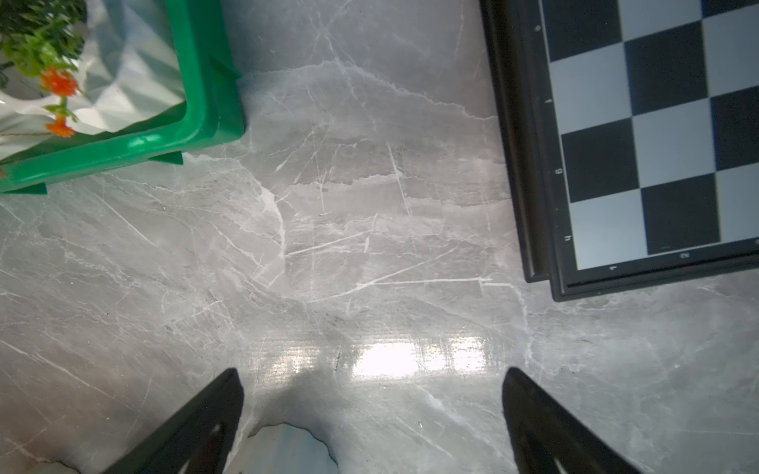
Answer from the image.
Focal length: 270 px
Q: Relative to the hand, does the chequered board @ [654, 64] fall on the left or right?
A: Right
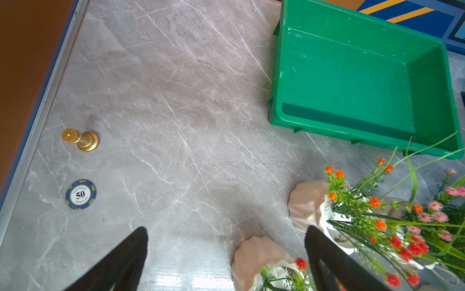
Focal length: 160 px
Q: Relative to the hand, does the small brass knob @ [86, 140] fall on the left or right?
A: Left
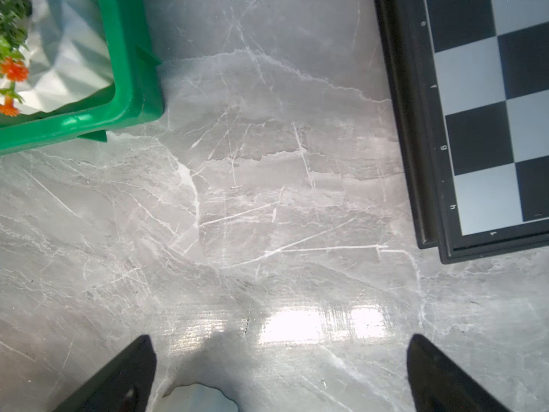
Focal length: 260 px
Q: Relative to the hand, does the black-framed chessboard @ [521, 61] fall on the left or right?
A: Right
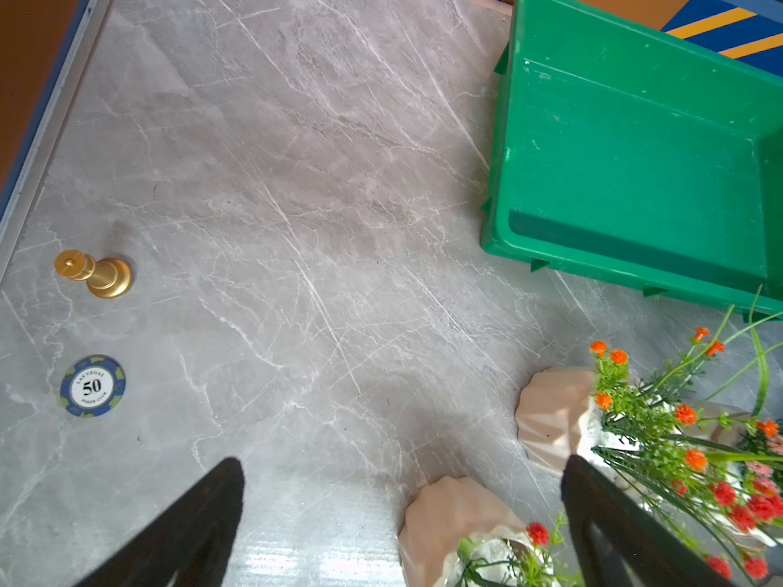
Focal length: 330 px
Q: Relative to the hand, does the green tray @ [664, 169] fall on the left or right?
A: Right
